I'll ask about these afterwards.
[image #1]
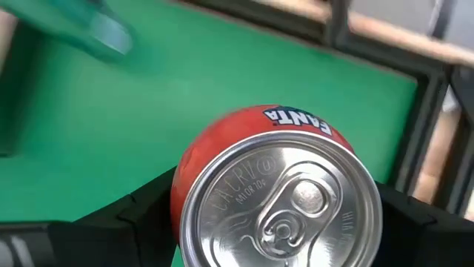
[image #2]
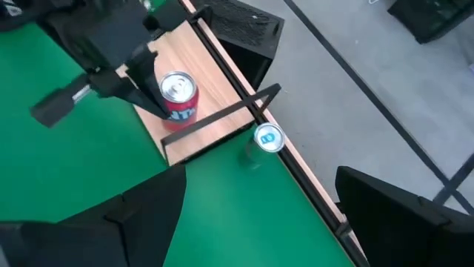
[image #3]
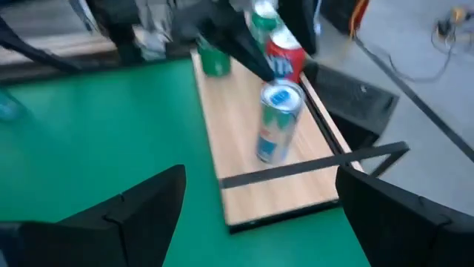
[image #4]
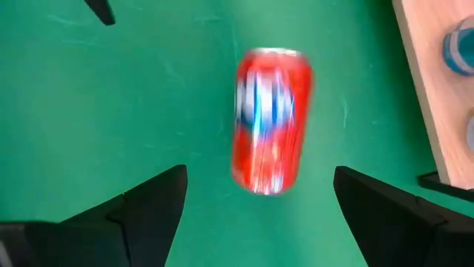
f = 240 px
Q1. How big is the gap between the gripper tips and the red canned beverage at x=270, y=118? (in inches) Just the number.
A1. 2.5

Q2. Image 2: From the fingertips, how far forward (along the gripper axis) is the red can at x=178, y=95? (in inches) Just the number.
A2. 9.9

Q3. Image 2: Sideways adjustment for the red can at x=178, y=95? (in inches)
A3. 4.0 to the left

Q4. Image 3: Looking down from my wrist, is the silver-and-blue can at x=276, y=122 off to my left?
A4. no

